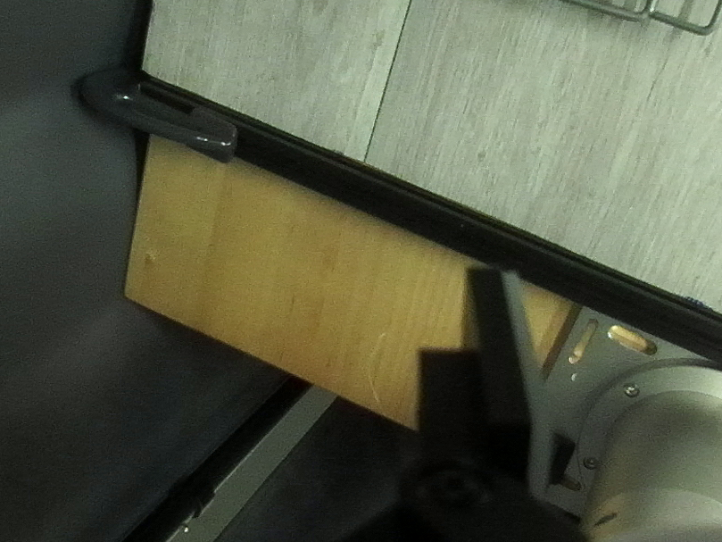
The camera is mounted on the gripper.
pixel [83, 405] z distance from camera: 659 mm
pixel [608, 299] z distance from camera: 534 mm
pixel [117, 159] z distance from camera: 631 mm
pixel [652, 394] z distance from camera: 528 mm
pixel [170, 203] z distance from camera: 643 mm
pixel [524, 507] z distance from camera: 100 mm
